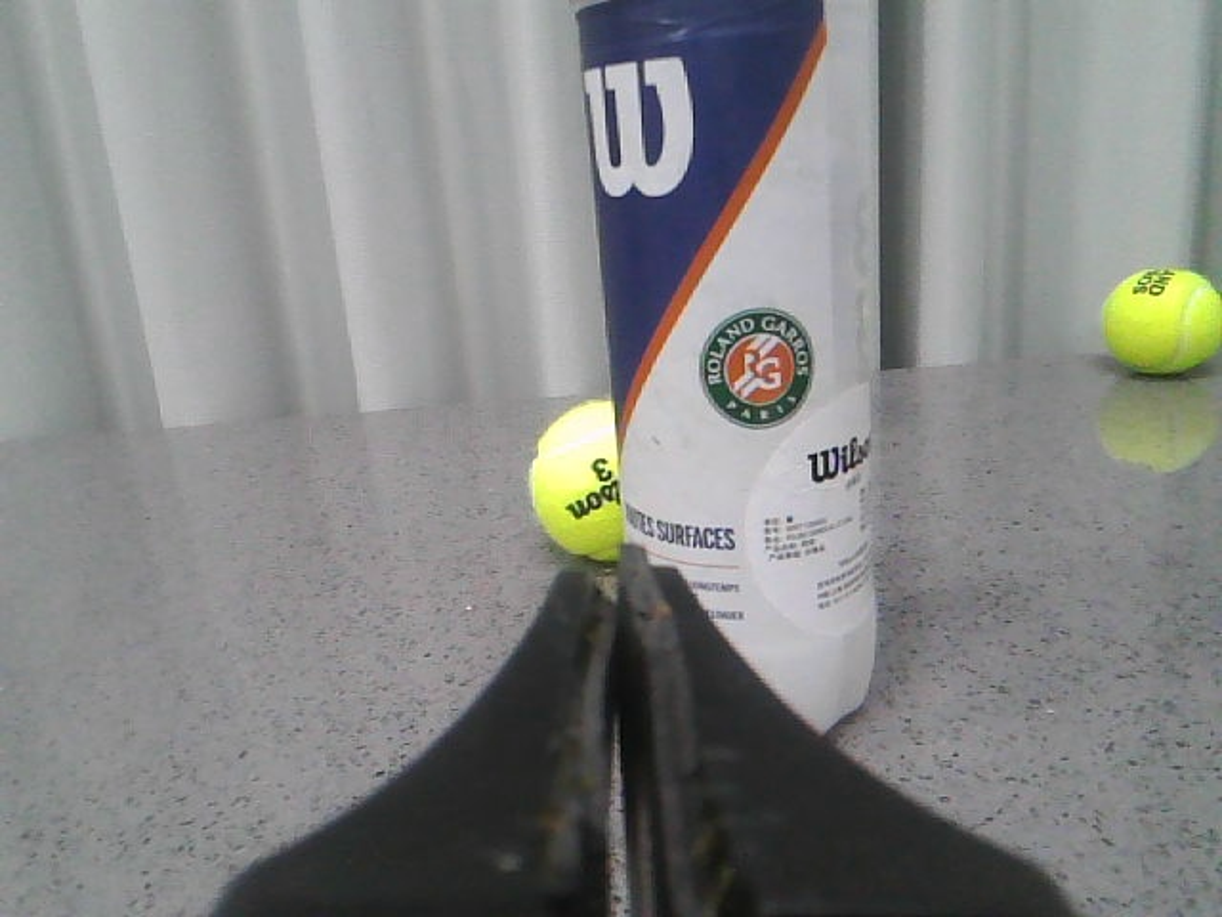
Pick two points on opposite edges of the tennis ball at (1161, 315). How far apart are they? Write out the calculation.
Actual span ≈ 6.3 cm
Opposite edges: (1161, 270), (1161, 373)
Span in pixels = 373 − 270 = 103 px
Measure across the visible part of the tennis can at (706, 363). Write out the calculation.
Actual span ≈ 7.1 cm
Opposite edges: (611, 365), (876, 360)
Span in pixels = √((876 − 611)² + (365 − 360)²) = 265 px
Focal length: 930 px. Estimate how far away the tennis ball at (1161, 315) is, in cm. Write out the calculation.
Depth = focal length × actual span / span in pixels = 930 × 6.3 / 103 = 56.9 cm
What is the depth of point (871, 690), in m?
0.294
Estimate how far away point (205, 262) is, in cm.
65.9
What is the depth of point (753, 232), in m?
0.222
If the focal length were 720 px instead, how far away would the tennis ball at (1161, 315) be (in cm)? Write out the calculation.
Depth = focal length × actual span / span in pixels = 720 × 6.3 / 103 = 44.0 cm
